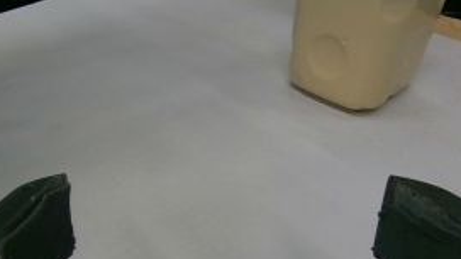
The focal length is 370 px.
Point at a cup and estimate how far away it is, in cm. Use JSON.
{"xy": [365, 36], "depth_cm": 23.8}
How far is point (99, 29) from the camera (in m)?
0.44
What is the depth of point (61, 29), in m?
0.45
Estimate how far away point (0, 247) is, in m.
0.06
